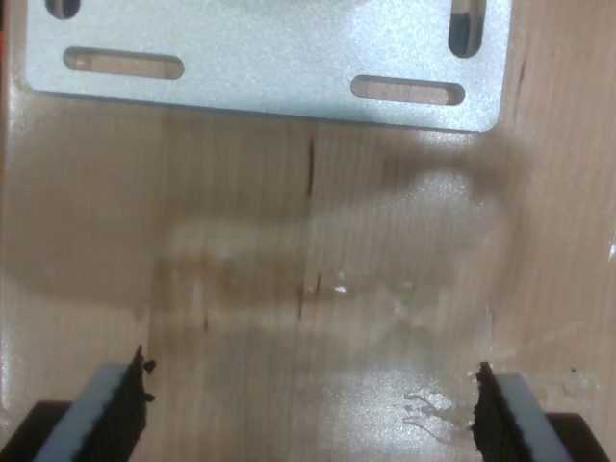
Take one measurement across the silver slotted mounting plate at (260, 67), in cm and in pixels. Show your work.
Actual size ≈ 12.8 cm
Edge pixels: (24, 65), (504, 65)
Apparent size = 504 − 24 = 480 px
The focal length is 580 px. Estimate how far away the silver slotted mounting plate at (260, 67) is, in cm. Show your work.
Distance = focal length × actual size ÷ apparent size = 580 × 12.8 ÷ 480 = 15.5 cm
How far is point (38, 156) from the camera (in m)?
0.163
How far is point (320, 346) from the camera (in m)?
0.176
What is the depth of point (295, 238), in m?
0.171
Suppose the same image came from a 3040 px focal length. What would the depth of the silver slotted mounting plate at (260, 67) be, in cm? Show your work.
Distance = focal length × actual size ÷ apparent size = 3040 × 12.8 ÷ 480 = 81.1 cm
